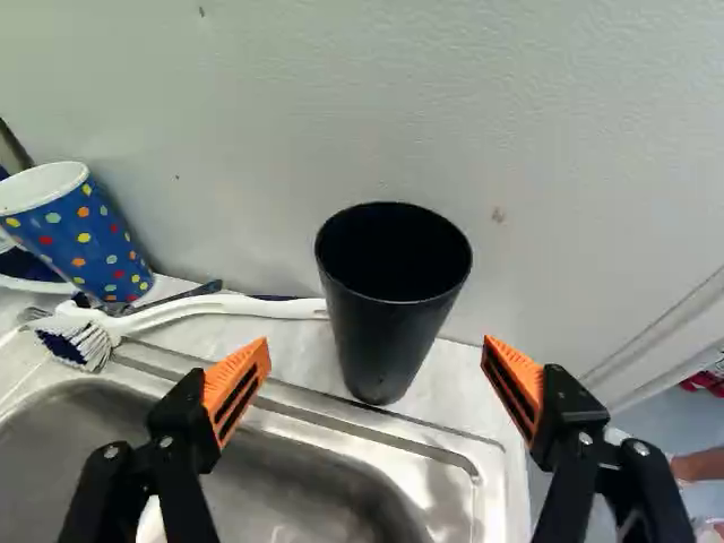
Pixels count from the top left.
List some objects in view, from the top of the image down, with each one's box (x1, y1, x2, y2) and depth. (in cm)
1. black cup: [314, 201, 472, 405], 21.9 cm
2. white dish brush: [25, 294, 328, 372], 24.2 cm
3. stainless steel sink: [0, 343, 507, 543], 22.9 cm

